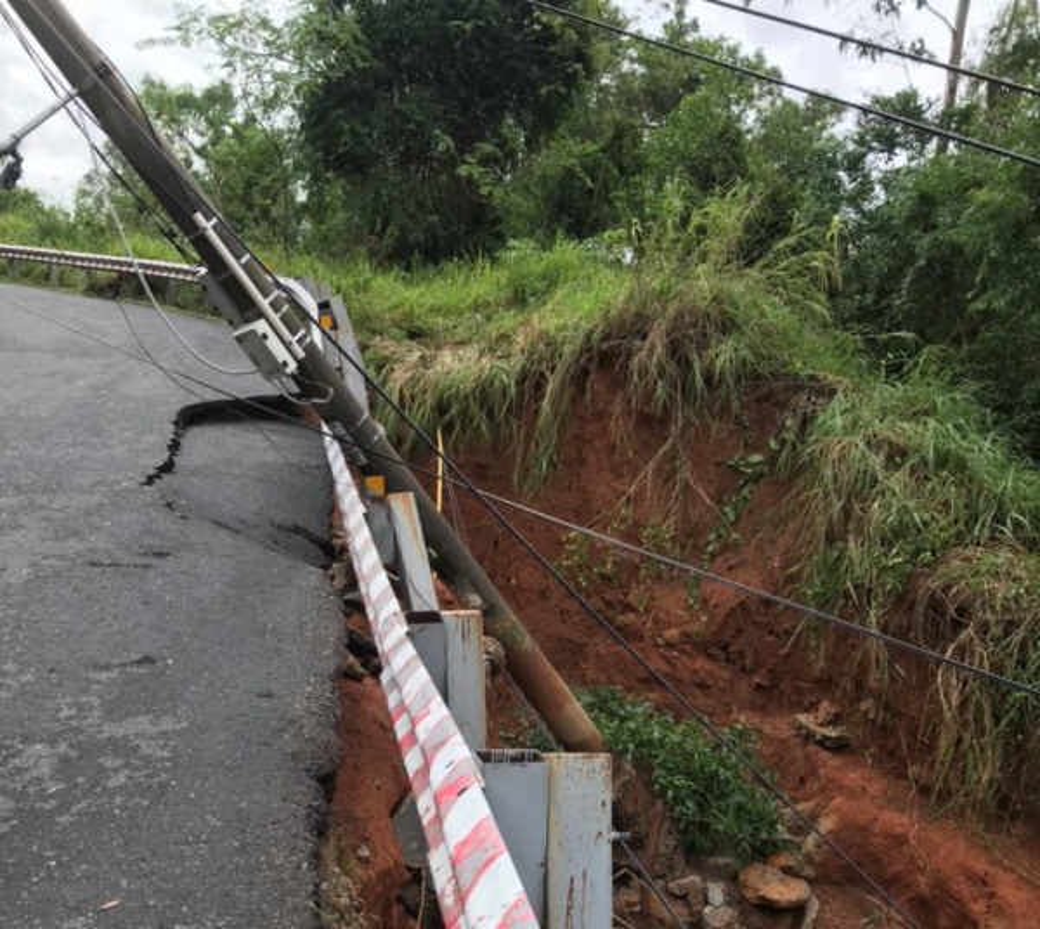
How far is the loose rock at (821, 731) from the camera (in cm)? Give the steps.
Endpoints: (795, 721), (849, 743)
Actual size ≈ 40.2 cm
Size in the image = √((849 - 795)² + (743 - 721)²) = 58 px
Focal length ≈ 940 px
Distance = focal length · actual size / size in the image = 940 · 40.2 / 58 = 651.5 cm
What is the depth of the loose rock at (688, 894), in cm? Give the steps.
Endpoints: (669, 882), (699, 915)
Actual size ≈ 28.4 cm
Size in the image = √((699 - 669)² + (915 - 882)²) = 45 px
Distance = focal length · actual size / size in the image = 940 · 28.4 / 45 = 593.2 cm
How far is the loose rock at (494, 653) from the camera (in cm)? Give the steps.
Endpoints: (491, 636), (497, 675)
Actual size ≈ 24.3 cm
Size in the image = √((497 - 491)² + (675 - 636)²) = 39 px
Distance = focal length · actual size / size in the image = 940 · 24.3 / 39 = 585.7 cm
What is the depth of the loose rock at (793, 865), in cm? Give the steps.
Endpoints: (767, 857), (815, 878)
Actual size ≈ 33.8 cm
Size in the image = √((815 - 767)² + (878 - 857)²) = 52 px
Distance = focal length · actual size / size in the image = 940 · 33.8 / 52 = 611.0 cm
